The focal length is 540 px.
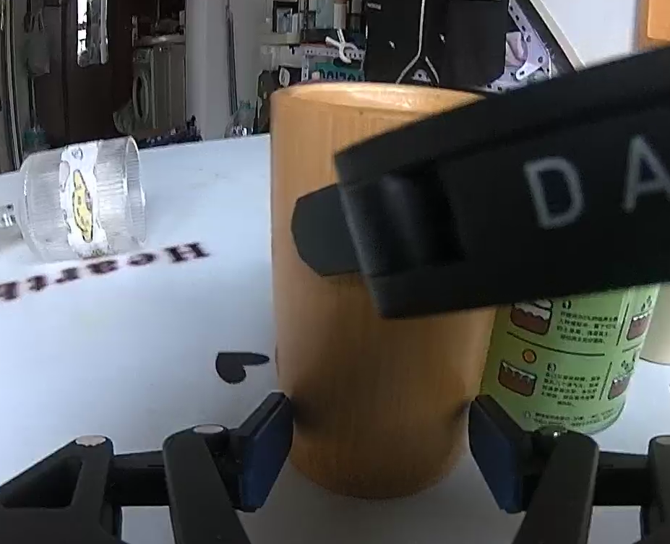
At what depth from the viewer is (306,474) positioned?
0.560 feet

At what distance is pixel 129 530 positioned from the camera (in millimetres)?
149

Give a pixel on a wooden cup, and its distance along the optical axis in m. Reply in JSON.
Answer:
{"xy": [375, 392], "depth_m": 0.136}

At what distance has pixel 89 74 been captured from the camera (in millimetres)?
3910

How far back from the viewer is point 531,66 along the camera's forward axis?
87.3 centimetres

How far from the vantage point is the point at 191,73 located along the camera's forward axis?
8.513ft

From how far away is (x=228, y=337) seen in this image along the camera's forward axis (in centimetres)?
25.6

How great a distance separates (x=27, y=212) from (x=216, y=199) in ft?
0.594

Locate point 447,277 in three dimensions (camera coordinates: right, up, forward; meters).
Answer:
(0.013, -0.001, 0.060)

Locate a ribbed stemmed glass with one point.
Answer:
[79, 206]

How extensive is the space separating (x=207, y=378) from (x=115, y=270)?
0.441ft

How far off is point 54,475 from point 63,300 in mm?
227

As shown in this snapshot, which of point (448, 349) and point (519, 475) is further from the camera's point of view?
point (448, 349)

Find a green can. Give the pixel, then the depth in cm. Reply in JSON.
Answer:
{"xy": [571, 361], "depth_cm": 17.7}

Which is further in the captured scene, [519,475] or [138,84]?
[138,84]

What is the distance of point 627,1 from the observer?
0.658 meters

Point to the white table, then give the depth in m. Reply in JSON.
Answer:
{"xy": [22, 368], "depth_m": 0.222}

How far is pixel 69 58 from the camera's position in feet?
12.336

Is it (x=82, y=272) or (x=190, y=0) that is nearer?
(x=82, y=272)

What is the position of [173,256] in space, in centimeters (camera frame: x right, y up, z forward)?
(-10.6, 1.1, 34.4)

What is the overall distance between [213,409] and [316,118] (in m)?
0.134
